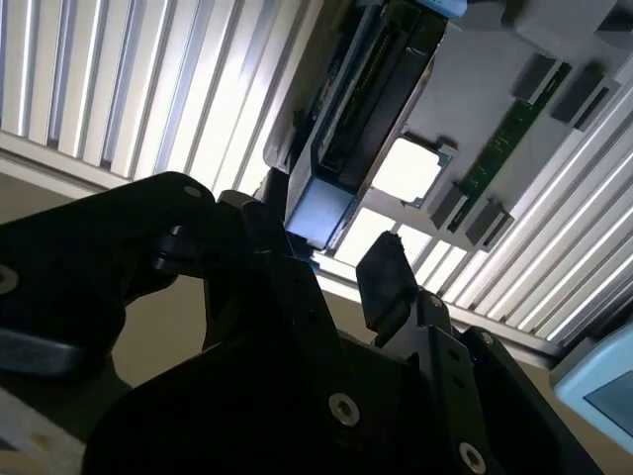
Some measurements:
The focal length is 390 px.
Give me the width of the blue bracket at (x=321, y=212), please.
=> Roughly 1.9 centimeters.
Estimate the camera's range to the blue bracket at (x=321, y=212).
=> It's roughly 16.0 centimeters from the lens.
